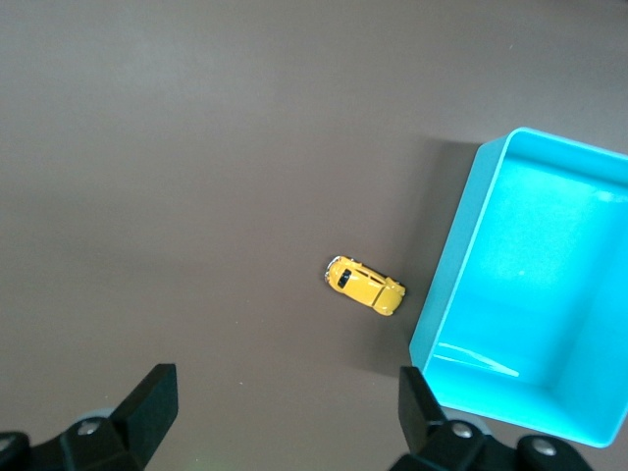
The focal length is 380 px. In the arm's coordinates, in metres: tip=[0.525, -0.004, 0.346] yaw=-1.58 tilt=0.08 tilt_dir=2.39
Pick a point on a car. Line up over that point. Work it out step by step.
Car: at (365, 285)
Where the gripper would land: (319, 236)
Offset right in the picture ≈ 0.061 m
Offset up in the picture ≈ -0.058 m
Picture right, in the arm's axes = (cos(yaw), sin(yaw)) = (cos(-1.58), sin(-1.58)) = (-0.009, -1.000)
Picture up, in the arm's axes = (-sin(yaw), cos(yaw)) = (1.000, -0.009)
Move = offset right × picture right + offset up × picture up = 0.061 × (-0.009, -1.000) + (-0.058) × (1.000, -0.009) = (-0.059, -0.060) m
Target = tip + move = (0.525, -0.004) + (-0.059, -0.060) = (0.466, -0.064) m
Length of the move = √((-0.059)² + (-0.060)²) = 0.084 m
Lined up before the move (within 0.02 m)? 0.084 ≥ 0.02, so no
